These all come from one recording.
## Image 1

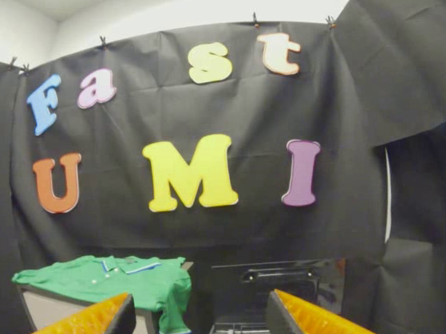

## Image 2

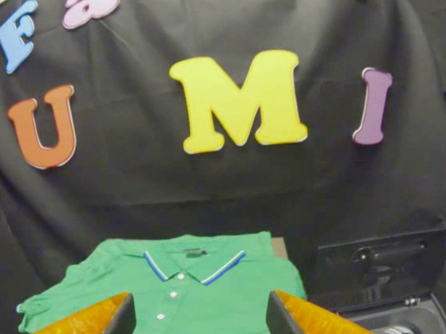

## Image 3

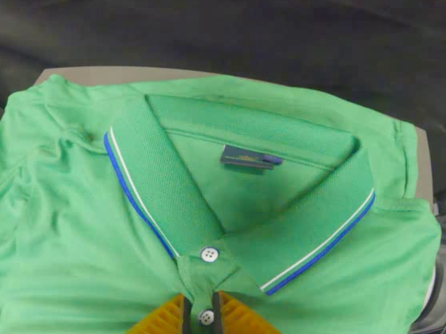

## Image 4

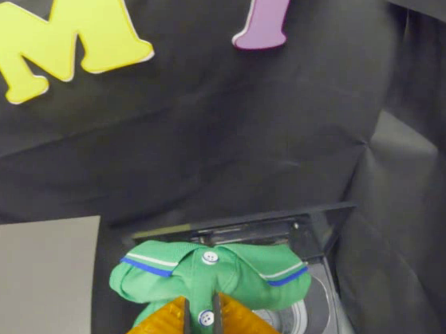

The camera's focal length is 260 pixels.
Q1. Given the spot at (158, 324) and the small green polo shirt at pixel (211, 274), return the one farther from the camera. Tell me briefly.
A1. The small green polo shirt at pixel (211, 274).

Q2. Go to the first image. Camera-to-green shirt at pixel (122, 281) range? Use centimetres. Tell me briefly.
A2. The green shirt at pixel (122, 281) sits about 48.3 cm away.

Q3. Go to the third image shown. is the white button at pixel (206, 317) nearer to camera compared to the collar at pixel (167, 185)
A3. yes

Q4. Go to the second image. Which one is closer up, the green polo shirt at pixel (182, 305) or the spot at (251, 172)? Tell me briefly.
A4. the green polo shirt at pixel (182, 305)

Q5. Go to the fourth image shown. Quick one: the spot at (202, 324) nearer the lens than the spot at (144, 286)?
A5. yes

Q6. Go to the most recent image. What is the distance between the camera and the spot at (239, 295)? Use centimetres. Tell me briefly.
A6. It's about 12.0 cm away.

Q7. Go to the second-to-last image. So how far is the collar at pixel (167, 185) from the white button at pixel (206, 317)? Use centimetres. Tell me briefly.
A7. They're about 8.3 cm apart.

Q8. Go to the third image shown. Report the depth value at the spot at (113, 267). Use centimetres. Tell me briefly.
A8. Estimated at 12.4 cm.

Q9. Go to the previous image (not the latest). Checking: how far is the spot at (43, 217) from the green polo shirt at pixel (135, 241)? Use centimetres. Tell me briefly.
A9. They're about 6.6 cm apart.

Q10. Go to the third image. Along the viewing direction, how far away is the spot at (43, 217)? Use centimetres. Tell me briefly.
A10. Close to 13.0 cm.

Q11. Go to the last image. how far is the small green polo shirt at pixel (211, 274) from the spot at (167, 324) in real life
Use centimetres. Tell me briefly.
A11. 4.2 cm

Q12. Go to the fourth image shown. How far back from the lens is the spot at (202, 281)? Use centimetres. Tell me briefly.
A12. 11.8 cm or so.

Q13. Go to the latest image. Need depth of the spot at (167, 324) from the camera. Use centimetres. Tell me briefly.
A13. Maybe 8.4 cm.

